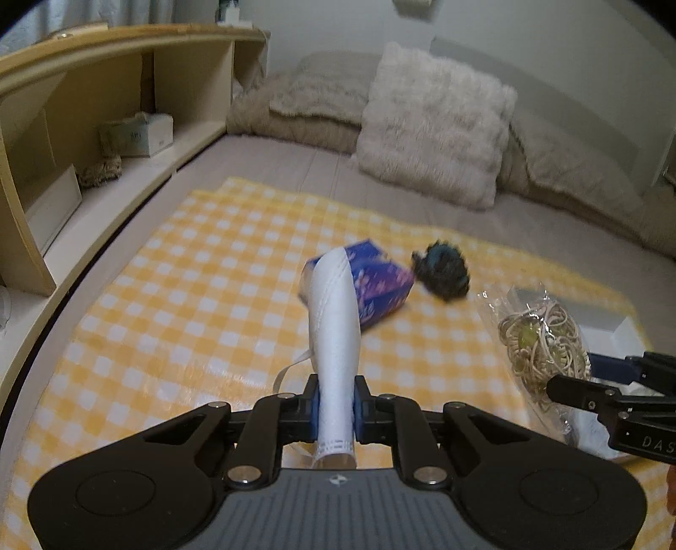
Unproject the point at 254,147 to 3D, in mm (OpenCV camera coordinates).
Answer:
(-206, -406, 698)

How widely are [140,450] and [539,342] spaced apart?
0.736ft

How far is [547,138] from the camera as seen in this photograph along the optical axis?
748mm

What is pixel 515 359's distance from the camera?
19.9 centimetres

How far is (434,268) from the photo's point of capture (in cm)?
43.6

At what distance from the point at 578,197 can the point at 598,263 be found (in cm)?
27.9

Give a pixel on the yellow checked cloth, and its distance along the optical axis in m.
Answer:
[178, 305], 0.330 m

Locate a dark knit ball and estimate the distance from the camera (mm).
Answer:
(444,271), 429 mm

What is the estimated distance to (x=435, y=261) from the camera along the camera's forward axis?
439 mm

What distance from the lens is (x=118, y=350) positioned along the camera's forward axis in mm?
265

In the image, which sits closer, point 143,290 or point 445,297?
point 143,290

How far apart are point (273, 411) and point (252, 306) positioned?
0.920 feet

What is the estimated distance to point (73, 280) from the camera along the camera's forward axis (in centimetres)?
30.4

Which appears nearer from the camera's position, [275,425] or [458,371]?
[275,425]

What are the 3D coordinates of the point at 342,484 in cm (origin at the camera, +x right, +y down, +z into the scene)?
(0.1, 3.6, 5.8)

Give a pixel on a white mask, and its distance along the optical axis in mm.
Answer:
[336, 334], 145 mm

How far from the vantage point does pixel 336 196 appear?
596mm

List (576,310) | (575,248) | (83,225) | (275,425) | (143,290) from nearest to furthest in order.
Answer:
(275,425), (143,290), (83,225), (576,310), (575,248)

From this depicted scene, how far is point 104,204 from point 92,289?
0.623 ft

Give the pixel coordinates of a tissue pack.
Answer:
(376,292)

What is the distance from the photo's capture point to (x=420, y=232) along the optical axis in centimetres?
55.7
